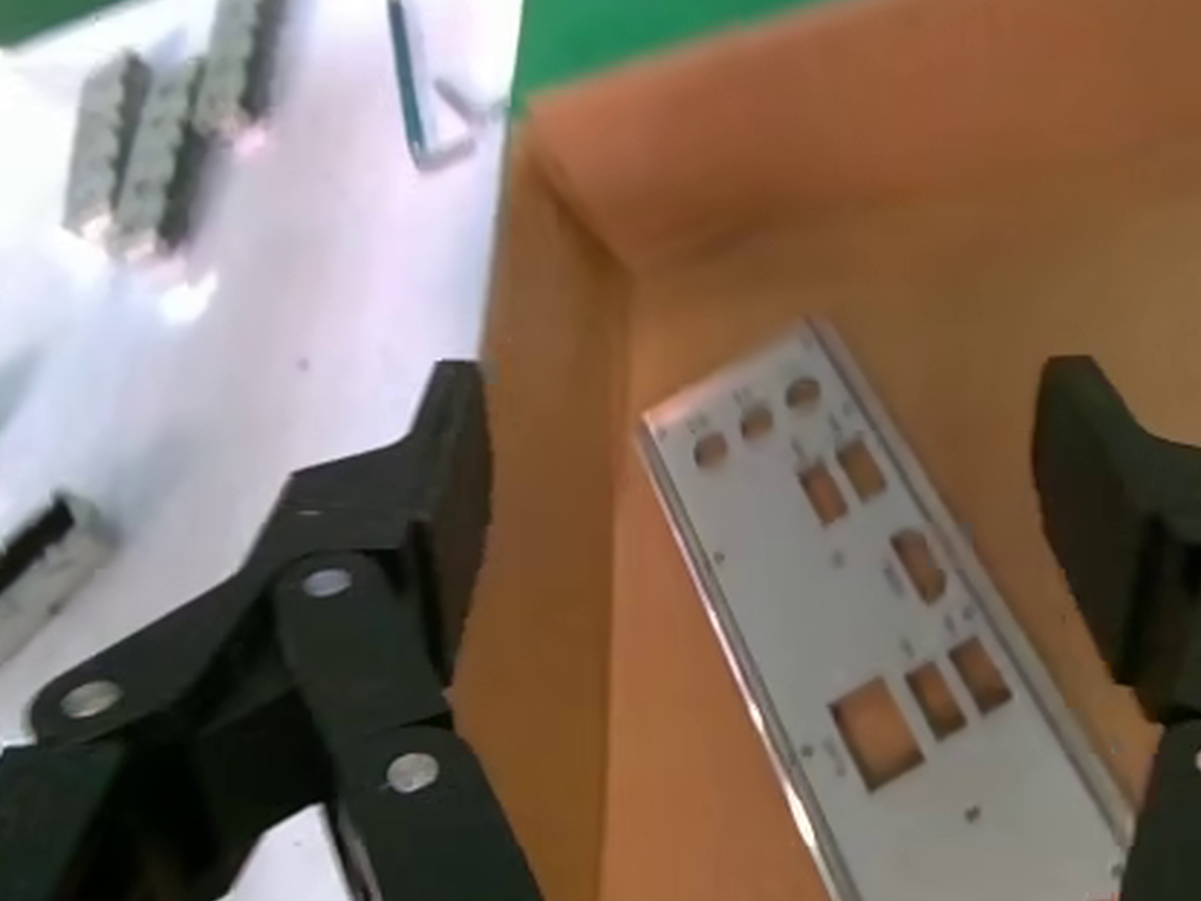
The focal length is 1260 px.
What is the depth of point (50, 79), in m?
0.70
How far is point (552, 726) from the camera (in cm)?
22.5
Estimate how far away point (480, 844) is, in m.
0.09
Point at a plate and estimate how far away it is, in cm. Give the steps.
Position in the image: (879, 630)
Opposite edges: (765, 742), (1003, 606)
Size in the image = √((1003 − 765)² + (742 − 606)²) = 274 px
True size ≈ 4.8 cm
Distance from the camera = focal length × true size / size in the image = 1260 × 4.8 / 274 = 22.1 cm
